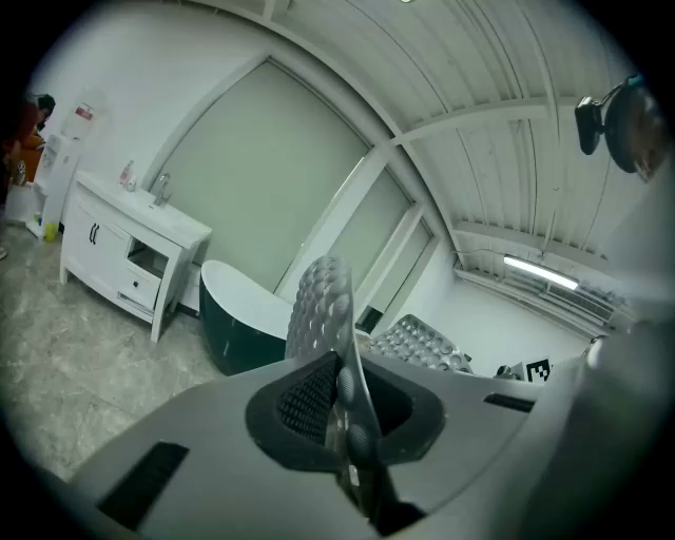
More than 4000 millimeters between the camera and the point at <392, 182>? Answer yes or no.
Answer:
no
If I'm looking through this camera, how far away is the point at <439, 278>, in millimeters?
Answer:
2926 millimeters
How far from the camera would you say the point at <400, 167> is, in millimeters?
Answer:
1744 millimeters
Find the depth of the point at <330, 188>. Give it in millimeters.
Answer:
1615 millimeters
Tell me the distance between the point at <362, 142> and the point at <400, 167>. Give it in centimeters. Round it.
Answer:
56 centimeters
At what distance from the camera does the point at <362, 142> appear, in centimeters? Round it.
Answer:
160 centimeters
